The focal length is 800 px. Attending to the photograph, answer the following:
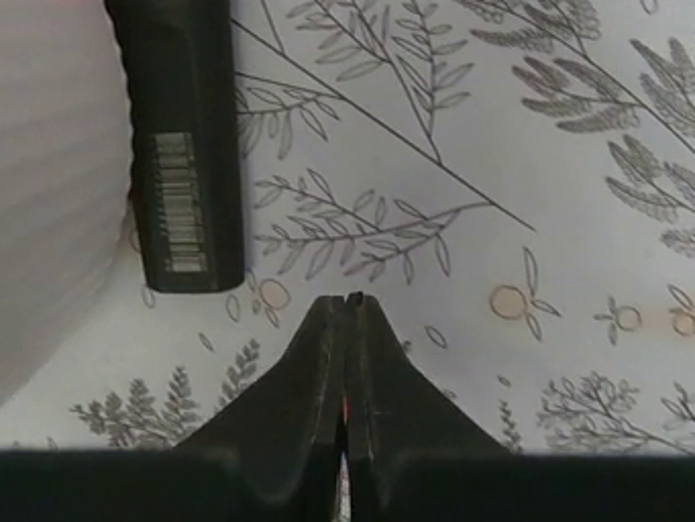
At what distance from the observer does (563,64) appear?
0.559ft

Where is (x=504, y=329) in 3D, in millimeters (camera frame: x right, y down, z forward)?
(37, 16, 190)

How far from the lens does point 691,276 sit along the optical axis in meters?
0.180

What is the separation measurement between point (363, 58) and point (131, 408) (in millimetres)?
108

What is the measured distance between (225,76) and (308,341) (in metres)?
0.078

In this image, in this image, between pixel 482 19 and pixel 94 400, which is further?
pixel 94 400

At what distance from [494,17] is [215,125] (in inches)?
2.55

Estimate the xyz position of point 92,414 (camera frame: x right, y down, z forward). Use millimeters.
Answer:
(-67, 40, 213)

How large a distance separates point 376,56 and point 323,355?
0.289ft

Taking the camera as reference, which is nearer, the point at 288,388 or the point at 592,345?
the point at 288,388

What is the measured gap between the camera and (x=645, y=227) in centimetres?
17.8

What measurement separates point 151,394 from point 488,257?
93 millimetres

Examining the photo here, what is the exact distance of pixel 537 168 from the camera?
0.178m

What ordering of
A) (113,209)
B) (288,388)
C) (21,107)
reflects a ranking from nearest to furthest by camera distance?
(288,388) < (21,107) < (113,209)

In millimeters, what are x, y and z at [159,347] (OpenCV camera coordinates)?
(-47, 22, 204)

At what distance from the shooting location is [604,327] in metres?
0.187

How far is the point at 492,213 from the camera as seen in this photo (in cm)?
18.2

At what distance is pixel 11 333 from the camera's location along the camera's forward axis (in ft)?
0.457

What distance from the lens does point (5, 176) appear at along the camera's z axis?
0.122 m

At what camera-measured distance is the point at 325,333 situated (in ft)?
0.396

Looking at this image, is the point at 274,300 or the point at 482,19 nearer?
the point at 482,19

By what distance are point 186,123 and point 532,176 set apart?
7.7 centimetres

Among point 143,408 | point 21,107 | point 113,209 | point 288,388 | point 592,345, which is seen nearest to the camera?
point 288,388
